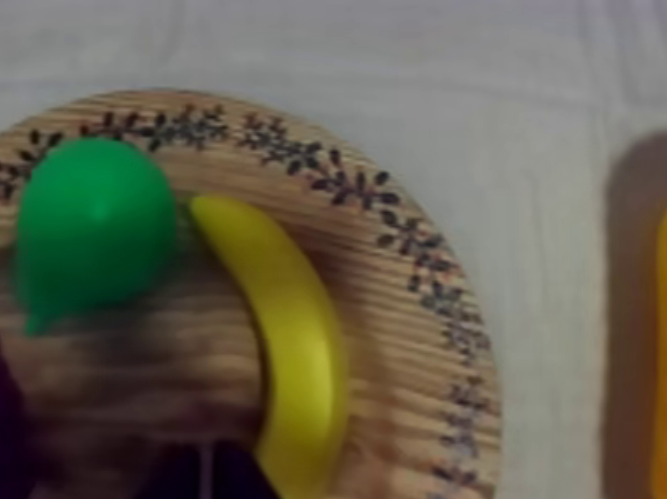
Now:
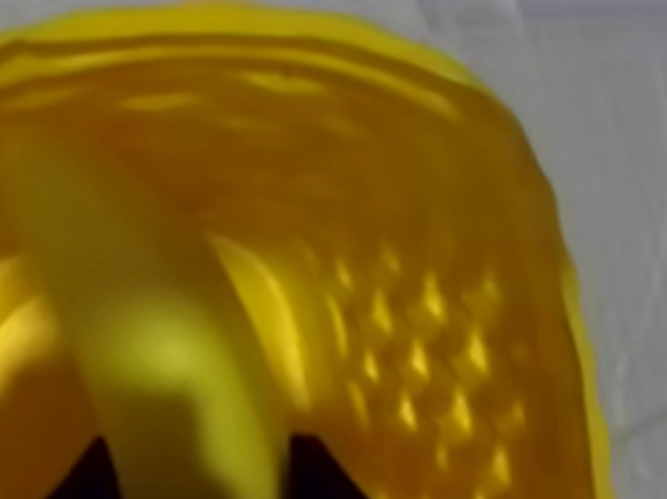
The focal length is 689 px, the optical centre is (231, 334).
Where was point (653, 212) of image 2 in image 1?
out of view
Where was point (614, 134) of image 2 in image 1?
out of view
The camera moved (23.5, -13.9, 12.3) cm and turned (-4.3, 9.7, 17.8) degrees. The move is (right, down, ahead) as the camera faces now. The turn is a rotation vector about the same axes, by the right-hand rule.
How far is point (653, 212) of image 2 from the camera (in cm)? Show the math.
Match in image 1: out of view, so can't triangulate
Depth by eye ≈ 25.0 cm
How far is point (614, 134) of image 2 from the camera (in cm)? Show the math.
Match in image 1: out of view, so can't triangulate
Depth by eye ≈ 24.7 cm
